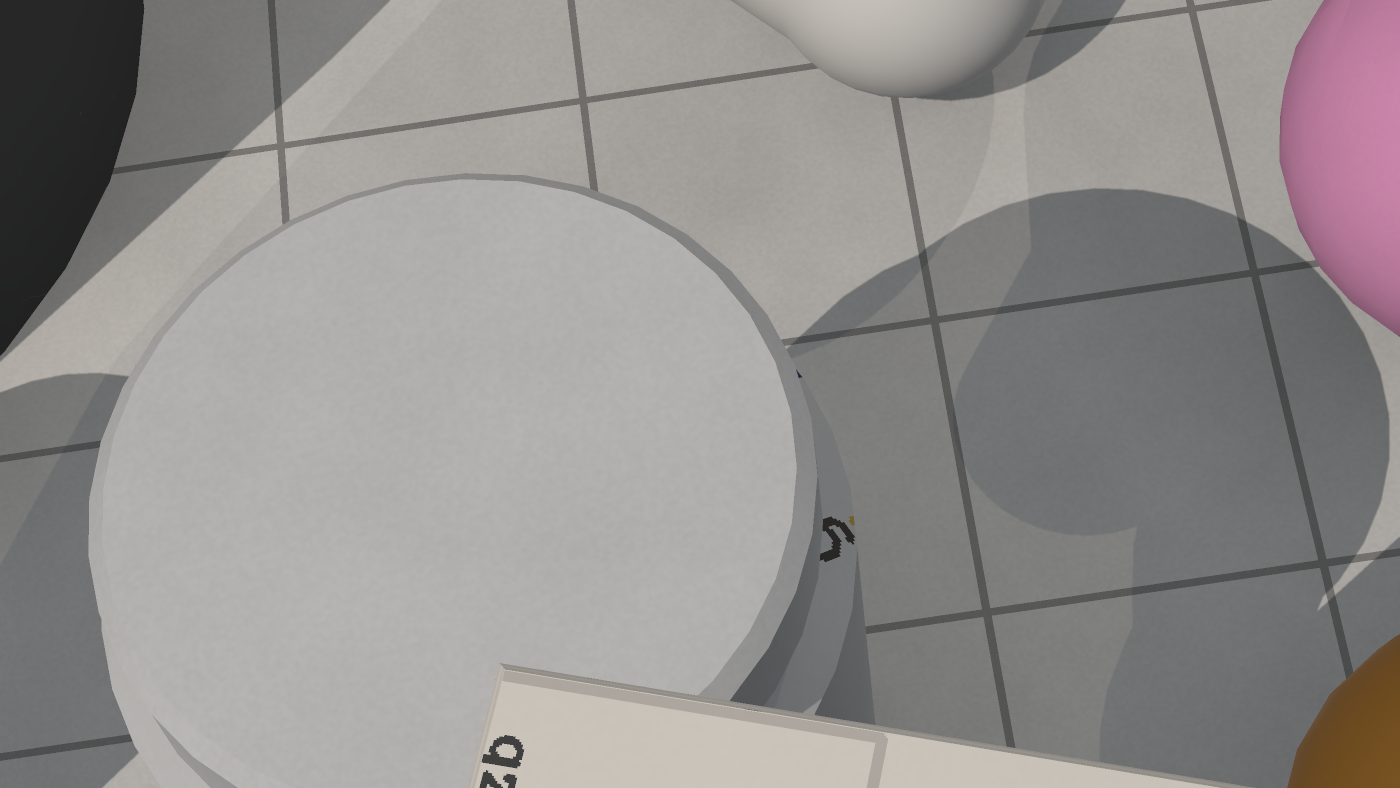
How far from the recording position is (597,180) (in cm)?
49.6

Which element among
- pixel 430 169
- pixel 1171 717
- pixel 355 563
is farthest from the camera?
pixel 430 169

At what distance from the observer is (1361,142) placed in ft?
1.398

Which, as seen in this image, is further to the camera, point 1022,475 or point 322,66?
point 322,66

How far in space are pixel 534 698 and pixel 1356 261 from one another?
21.0cm

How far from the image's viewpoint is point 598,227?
1.097 feet

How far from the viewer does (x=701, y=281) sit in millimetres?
330

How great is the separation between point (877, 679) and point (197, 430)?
0.500ft

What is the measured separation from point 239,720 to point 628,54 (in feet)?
0.712

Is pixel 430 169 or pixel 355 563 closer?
pixel 355 563

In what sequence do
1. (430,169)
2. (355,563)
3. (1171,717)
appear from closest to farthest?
(355,563) < (1171,717) < (430,169)

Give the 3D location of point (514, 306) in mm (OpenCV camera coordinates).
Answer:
(-20, -9, 331)

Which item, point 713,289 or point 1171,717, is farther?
point 1171,717

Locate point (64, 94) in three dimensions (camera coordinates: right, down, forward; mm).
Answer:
(-98, -46, 479)

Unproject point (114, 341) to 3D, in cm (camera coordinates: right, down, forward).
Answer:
(-9.2, -0.8, 49.0)

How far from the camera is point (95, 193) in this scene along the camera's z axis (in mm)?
500

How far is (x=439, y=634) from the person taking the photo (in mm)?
314

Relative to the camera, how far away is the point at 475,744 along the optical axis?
308mm

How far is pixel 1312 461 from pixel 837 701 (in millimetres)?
149

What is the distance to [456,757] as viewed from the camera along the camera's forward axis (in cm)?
30.8

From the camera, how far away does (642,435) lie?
322 mm

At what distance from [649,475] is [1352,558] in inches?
6.64

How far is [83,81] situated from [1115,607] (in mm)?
179
